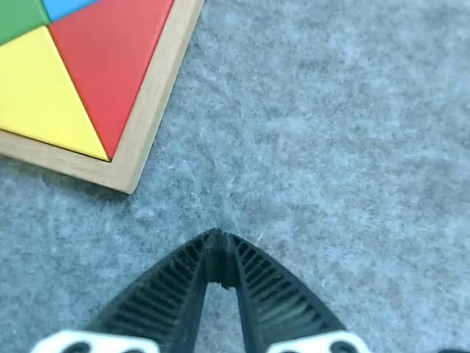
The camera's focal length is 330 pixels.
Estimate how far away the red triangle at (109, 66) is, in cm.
14.1
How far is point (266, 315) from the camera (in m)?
0.085
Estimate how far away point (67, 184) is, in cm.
13.9
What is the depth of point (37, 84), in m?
0.137
